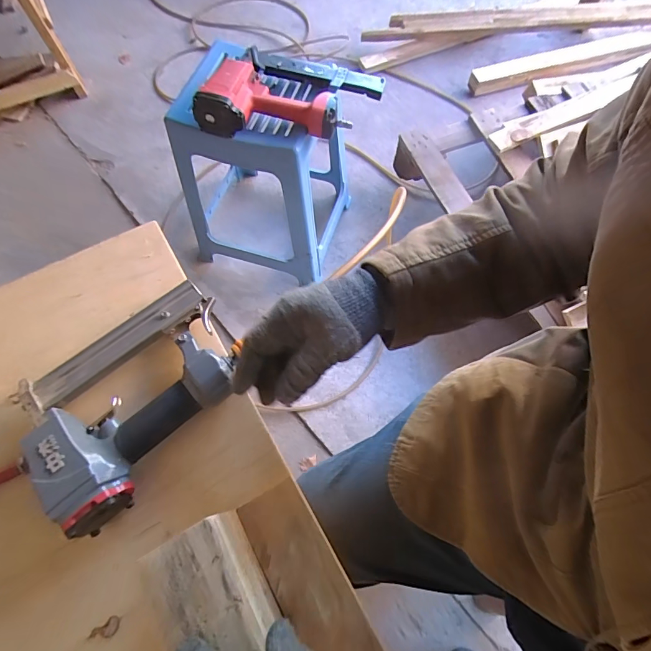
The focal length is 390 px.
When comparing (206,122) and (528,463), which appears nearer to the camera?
(528,463)

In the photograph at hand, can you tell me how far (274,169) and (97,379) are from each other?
54.5 centimetres

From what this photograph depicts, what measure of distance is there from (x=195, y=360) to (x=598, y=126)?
391 mm

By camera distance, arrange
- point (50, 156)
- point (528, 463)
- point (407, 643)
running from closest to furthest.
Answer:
point (528, 463) → point (407, 643) → point (50, 156)

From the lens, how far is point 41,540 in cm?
37.6

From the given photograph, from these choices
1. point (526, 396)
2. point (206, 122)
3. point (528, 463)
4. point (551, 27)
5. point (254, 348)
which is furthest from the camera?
point (551, 27)

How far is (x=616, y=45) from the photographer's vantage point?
4.375 feet

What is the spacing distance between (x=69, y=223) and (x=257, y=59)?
76.5cm

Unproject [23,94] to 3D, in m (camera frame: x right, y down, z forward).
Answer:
(-0.950, -0.727, 1.238)

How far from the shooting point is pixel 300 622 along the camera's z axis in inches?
13.23

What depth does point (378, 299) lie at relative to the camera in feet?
1.084

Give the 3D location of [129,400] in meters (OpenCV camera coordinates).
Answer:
(-0.210, 0.080, 0.421)

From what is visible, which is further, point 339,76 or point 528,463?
point 339,76

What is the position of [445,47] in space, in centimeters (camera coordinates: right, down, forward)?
(41.4, -96.1, 135.8)

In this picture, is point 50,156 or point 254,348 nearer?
point 254,348

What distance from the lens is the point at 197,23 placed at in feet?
4.431

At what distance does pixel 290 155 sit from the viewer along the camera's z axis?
764 mm

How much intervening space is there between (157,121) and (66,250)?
20.07 inches

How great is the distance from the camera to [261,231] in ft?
3.734

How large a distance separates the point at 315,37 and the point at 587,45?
0.946m

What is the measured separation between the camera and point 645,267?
0.201 meters

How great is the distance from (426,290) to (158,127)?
1278mm

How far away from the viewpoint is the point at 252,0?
1380 millimetres
